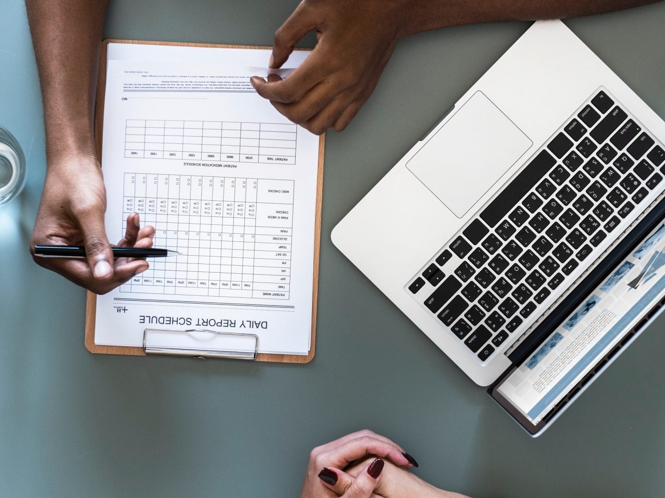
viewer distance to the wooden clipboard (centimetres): 70
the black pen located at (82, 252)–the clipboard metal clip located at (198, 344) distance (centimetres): 15
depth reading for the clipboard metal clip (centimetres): 70
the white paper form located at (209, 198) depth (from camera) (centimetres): 70
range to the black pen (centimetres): 63
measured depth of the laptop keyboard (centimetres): 68
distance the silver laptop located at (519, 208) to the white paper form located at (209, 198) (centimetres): 31
